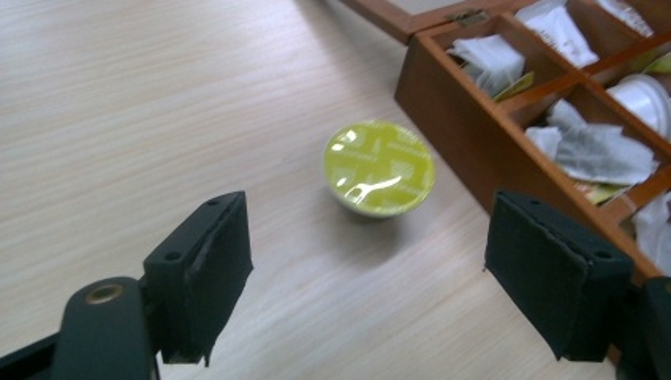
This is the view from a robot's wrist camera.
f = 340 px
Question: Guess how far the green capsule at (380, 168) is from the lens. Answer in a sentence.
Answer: From the viewpoint of this photo, the green capsule at (380, 168) is 6.3 in away.

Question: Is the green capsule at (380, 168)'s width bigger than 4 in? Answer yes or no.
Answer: No

